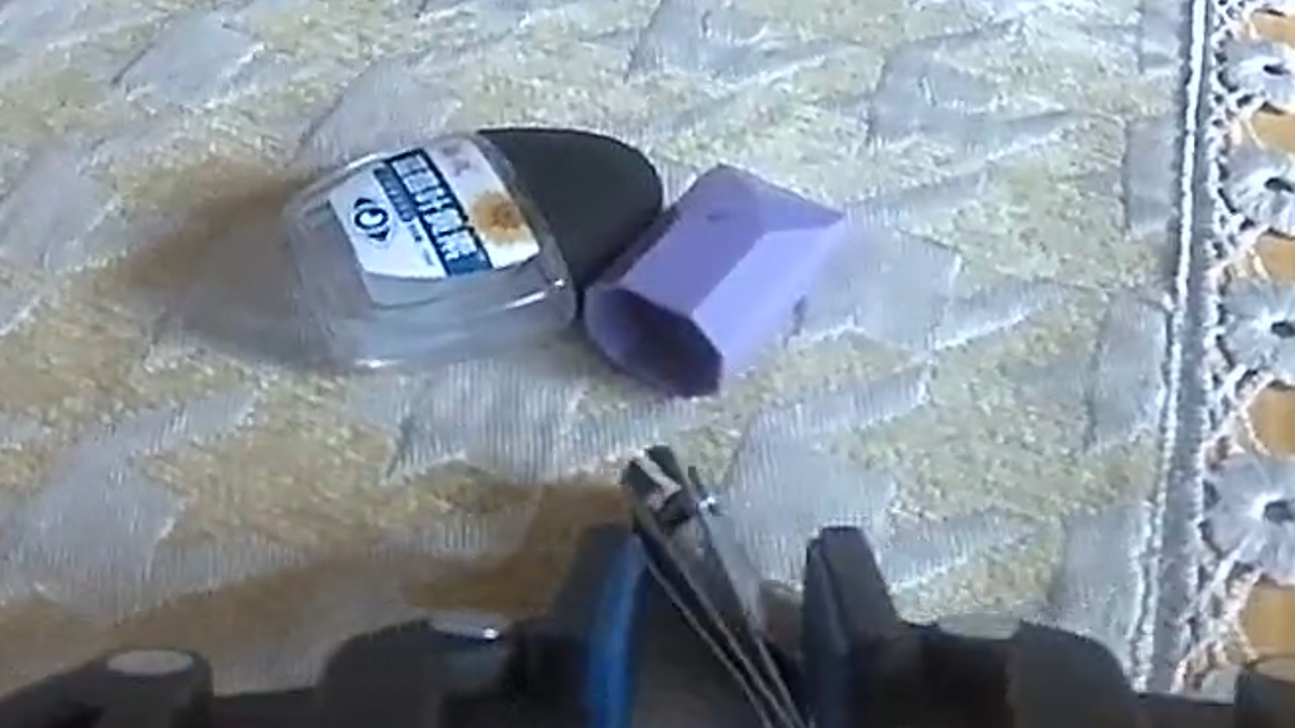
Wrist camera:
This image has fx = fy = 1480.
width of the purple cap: 2.2 cm
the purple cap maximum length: 3.5 cm
